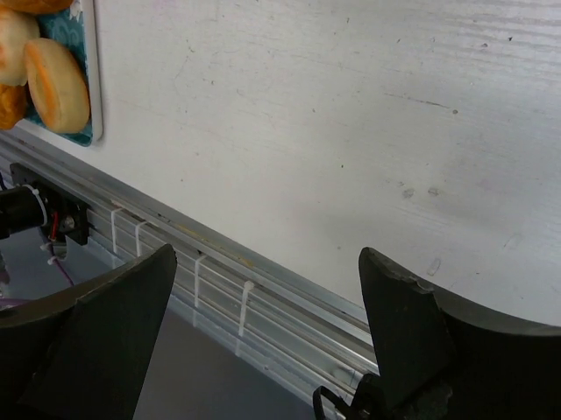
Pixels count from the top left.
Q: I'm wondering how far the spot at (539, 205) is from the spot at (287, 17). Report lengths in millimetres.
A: 192 mm.
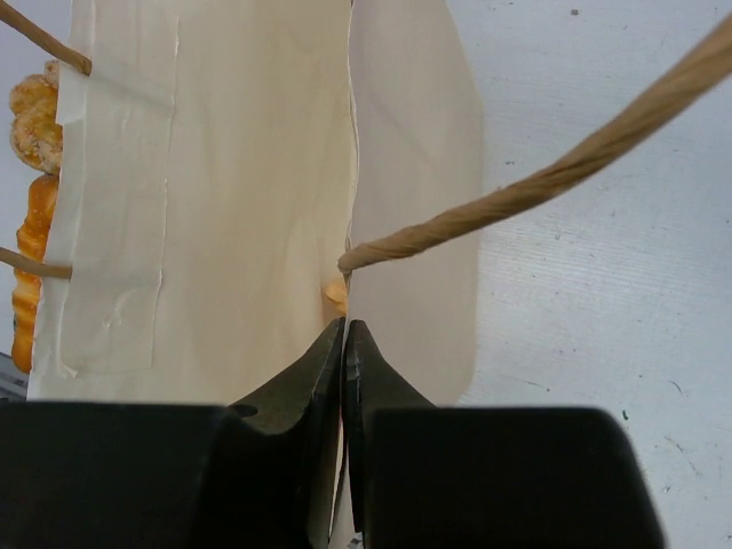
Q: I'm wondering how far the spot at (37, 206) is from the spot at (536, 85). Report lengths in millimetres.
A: 543 mm.
